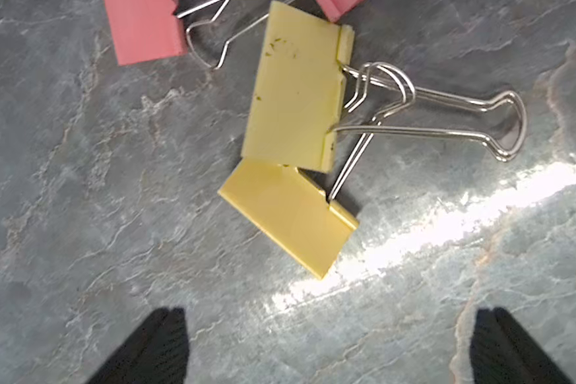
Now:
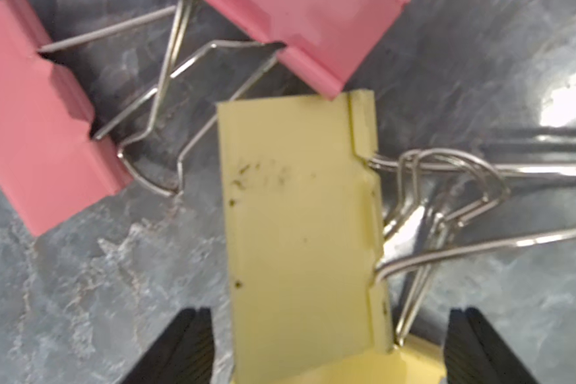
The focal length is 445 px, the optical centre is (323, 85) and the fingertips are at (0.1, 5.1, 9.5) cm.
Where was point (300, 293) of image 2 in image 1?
[288, 119]
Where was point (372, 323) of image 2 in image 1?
[323, 154]
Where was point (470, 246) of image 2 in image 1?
[389, 126]
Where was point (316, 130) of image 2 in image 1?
[319, 38]
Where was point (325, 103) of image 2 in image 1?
[328, 24]
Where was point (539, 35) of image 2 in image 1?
[451, 24]
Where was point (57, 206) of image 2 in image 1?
[139, 51]
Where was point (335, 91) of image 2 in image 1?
[335, 18]
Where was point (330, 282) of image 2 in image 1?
[306, 120]
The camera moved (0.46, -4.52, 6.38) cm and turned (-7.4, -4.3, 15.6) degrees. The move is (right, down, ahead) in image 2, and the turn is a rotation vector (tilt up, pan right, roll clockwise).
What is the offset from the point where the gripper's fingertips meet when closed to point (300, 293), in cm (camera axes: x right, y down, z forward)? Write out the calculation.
In image 1: (288, 119)
Lens distortion: small
With the camera's turn undone = (288, 119) rotated by (7.4, 4.3, -15.6) degrees = (324, 66)
Shift in y = 66 - 293 = -227 px
Pixels from centre = 66 - 85 = -19 px
Depth = (focal length * move down - pixels from centre * move ahead) / shift = (445 * (-4.52) - (-19) * 6.38) / (-227) = (-2011.4 - (-121.22)) / (-227) = -1890.18 / (-227) = 8.3 cm
Right of the camera ~ -0.4 cm
Down from the camera ~ 3.6 cm
Offset = (right, down, depth) - fingertips = (-0.4, 3.6, 8.3) - (0.1, 5.1, 9.5) = (-0.5, -1.5, -1.2) cm
Would closing now pinch that exact spot? no
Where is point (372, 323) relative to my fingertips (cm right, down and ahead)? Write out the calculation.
In image 1: (323, 154)
Lens distortion: small
With the camera's turn undone = (323, 154) rotated by (7.4, 4.3, -15.6) degrees = (367, 90)
Shift in y = 90 - 323 = -233 px
Pixels from centre = 90 - 85 = 5 px
Depth = (focal length * move down - pixels from centre * move ahead) / shift = (445 * (-4.52) - 5 * 6.38) / (-233) = (-2011.4 - 31.9) / (-233) = -2043.3 / (-233) = 8.8 cm
Right of the camera ~ 1.0 cm
Down from the camera ~ 4.4 cm
Offset = (right, down, depth) - fingertips = (1.0, 4.4, 8.8) - (0.1, 5.1, 9.5) = (0.9, -0.7, -0.7) cm
Would closing now pinch that exact spot? yes
